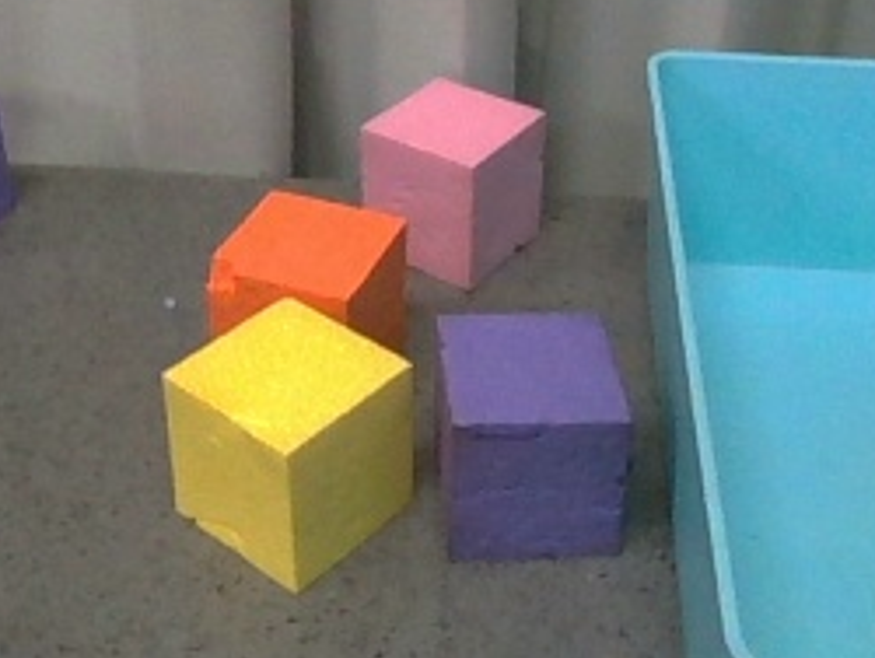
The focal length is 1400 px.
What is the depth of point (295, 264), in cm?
51.2
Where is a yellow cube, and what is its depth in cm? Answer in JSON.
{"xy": [292, 411], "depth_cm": 44.1}
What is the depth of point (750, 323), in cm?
58.4
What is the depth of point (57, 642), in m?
0.440
